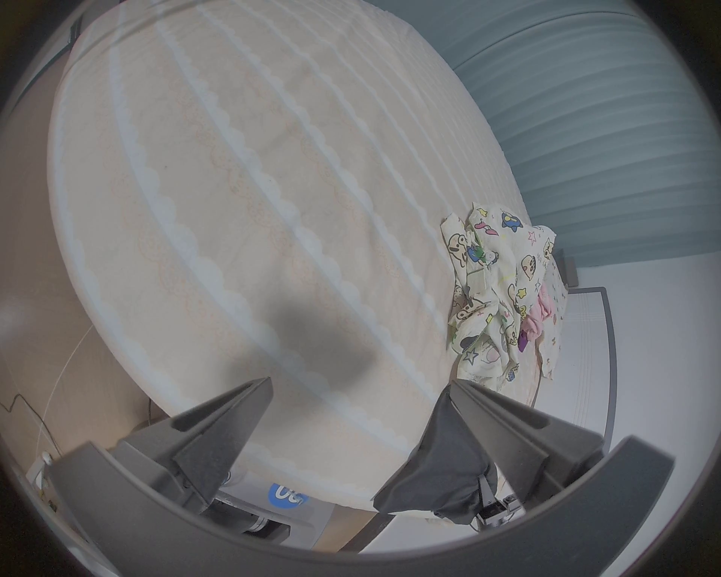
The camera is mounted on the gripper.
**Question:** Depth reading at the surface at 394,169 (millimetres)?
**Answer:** Roughly 221 mm from the viewpoint.

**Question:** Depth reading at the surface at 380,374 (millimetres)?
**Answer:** Roughly 186 mm from the viewpoint.

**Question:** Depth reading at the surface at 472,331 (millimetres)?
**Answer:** Roughly 230 mm from the viewpoint.

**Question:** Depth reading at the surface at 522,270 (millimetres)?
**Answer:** Roughly 284 mm from the viewpoint.

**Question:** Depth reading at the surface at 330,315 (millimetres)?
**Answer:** Roughly 161 mm from the viewpoint.

